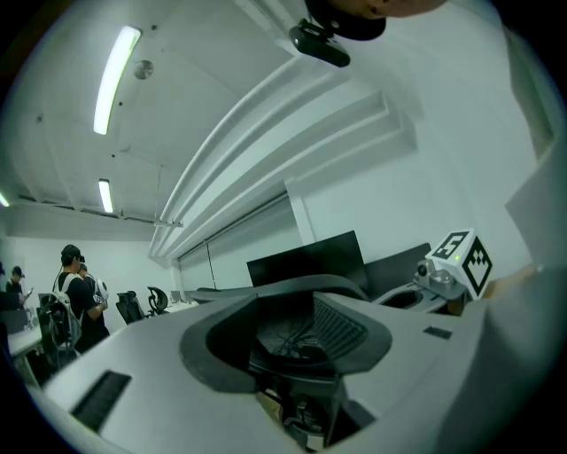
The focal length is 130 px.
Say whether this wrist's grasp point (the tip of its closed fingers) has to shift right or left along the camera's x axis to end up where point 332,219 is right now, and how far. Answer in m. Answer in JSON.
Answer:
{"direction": "right", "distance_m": 0.316}

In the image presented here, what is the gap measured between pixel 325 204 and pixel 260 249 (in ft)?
2.79

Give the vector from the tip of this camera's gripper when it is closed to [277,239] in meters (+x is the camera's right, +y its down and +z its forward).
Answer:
(-0.070, 0.071, 1.194)

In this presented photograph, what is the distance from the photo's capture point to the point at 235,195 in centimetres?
139.9

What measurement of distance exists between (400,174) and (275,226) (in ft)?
3.64

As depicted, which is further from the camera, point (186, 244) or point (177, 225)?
point (186, 244)

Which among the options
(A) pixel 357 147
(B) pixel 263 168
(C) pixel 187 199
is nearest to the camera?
(A) pixel 357 147

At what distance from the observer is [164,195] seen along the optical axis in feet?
8.30

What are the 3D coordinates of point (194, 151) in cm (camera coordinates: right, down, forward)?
(-150.6, -128.3, 182.6)

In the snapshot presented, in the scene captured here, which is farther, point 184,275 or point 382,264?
point 184,275

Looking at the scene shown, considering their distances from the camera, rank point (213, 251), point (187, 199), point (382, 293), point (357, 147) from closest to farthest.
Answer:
point (382, 293), point (357, 147), point (187, 199), point (213, 251)

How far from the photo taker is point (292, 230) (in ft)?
4.00

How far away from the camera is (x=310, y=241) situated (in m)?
0.92

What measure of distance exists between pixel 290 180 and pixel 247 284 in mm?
1265

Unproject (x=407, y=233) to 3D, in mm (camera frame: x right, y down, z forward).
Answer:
(716, 37, 616)

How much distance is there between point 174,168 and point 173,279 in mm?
2631

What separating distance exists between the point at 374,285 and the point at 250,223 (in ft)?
4.31

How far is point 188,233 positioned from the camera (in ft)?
6.64

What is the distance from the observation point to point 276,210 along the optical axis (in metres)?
1.32

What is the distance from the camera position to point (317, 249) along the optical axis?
0.69m

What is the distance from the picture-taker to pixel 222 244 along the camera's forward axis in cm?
181.1

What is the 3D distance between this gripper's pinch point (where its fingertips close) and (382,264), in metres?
0.80

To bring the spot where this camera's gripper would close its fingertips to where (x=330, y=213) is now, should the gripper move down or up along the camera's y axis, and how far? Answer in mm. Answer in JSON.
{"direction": "up", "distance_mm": 148}

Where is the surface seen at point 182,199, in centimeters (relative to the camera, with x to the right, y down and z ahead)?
(-190.5, -51.6, 214.7)

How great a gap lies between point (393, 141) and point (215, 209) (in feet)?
6.11

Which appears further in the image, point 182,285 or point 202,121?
point 182,285

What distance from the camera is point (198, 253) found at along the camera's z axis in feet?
7.43
